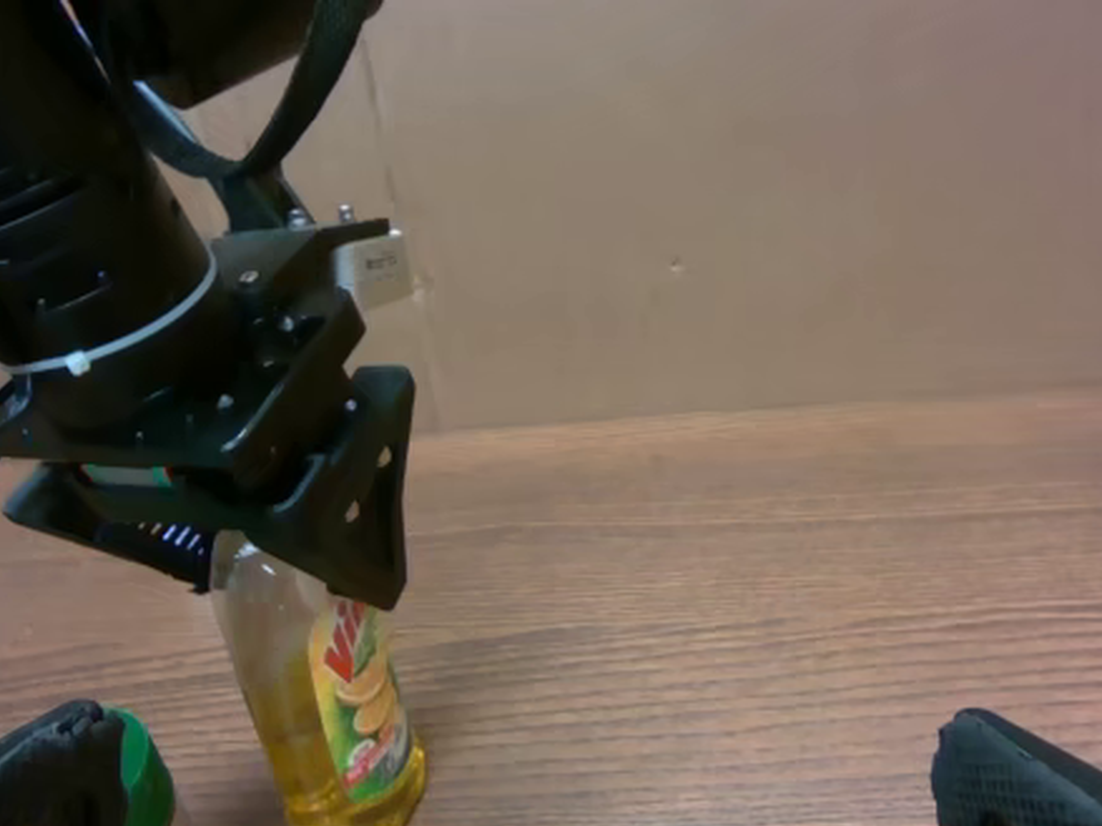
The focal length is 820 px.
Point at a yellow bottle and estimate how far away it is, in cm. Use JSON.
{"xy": [307, 638], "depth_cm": 26.6}
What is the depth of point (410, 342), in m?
0.63
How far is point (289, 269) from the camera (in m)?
0.23
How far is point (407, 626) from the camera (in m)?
0.43
